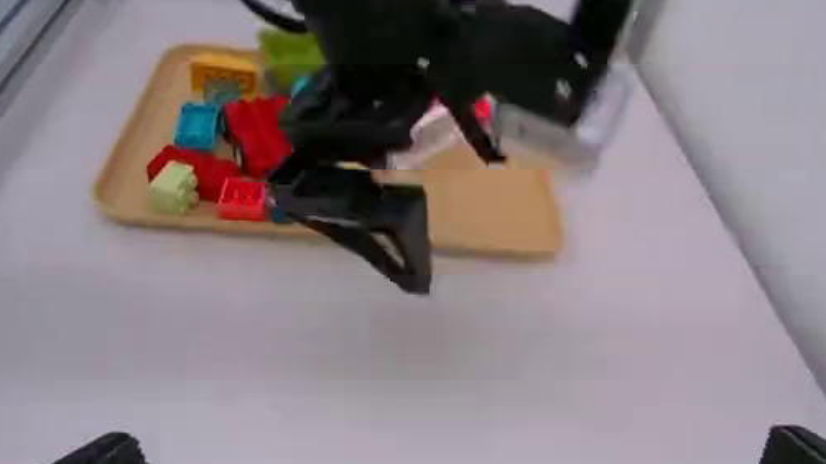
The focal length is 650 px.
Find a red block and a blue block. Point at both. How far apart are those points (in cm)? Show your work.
Red block: at (242, 201), depth: about 49.2 cm
Blue block: at (198, 119), depth: about 55.6 cm
Gap across the image: about 9.5 cm
Depth gap = 55.6 - 49.2 = 6.4 cm
Total distance = sqrt(gap across the image^2 + depth gap^2) = sqrt(9.5^2 + 6.4^2) = 11.5 cm
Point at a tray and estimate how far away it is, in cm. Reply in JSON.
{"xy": [499, 213], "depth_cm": 57.5}
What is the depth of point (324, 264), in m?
0.495
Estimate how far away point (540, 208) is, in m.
0.591
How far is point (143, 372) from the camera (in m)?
0.400
